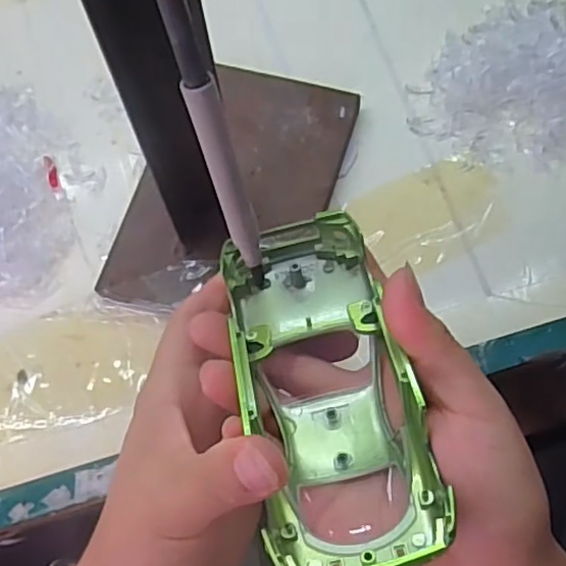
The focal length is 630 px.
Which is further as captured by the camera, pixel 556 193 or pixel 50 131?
pixel 50 131

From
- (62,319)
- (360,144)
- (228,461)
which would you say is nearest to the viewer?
(228,461)

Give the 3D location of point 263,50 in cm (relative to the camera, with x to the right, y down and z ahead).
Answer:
(-1.0, -12.8, 39.2)

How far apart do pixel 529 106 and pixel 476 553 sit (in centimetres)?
27.0

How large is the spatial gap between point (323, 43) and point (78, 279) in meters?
0.20

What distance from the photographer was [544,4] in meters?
0.40

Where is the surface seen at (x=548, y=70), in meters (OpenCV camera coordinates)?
(0.146, -0.112, 0.368)

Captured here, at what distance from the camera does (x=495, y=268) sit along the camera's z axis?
0.33 m

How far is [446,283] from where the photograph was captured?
329 mm

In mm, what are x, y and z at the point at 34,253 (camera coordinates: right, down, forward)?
(-131, -12, 346)

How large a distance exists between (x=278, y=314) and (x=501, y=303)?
14.1 cm

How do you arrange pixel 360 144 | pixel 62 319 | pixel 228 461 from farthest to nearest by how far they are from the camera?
pixel 360 144, pixel 62 319, pixel 228 461

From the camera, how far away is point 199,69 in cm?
18.3

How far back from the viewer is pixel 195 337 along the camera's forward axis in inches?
8.99

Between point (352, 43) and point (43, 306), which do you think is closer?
point (43, 306)

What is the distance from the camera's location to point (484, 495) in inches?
6.72

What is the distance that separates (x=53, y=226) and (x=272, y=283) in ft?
0.54

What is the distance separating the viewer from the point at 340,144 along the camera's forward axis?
0.36 meters

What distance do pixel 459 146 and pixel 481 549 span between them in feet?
0.81

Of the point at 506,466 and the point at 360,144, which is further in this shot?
the point at 360,144

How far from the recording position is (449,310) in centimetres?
32.2

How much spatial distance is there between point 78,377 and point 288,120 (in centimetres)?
17.6

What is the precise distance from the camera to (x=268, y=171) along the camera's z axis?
0.35 m
